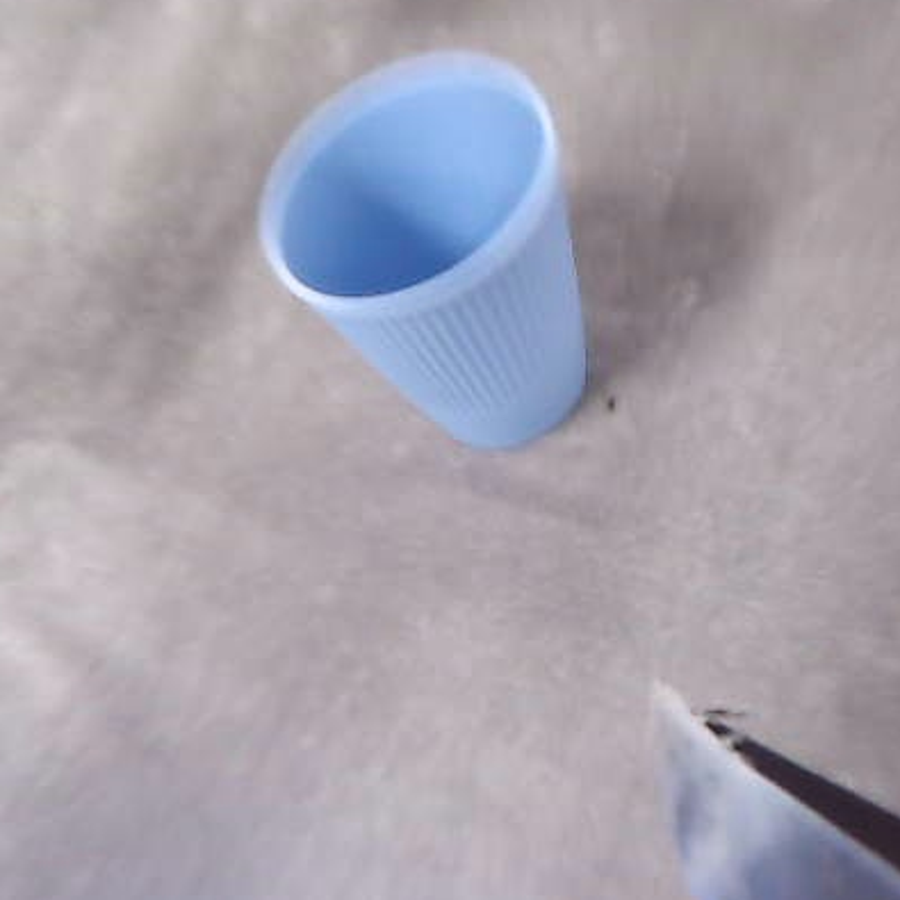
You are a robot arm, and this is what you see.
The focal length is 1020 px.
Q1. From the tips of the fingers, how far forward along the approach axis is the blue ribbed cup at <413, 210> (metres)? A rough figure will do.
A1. 0.22 m.

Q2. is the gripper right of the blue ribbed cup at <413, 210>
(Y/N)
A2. N.

